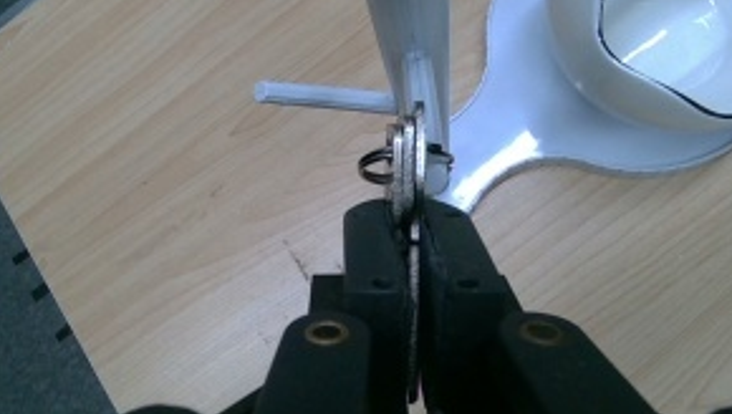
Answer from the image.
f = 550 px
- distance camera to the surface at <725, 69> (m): 0.30
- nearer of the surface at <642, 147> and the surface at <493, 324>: surface at <493, 324>
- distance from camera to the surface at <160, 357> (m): 0.34
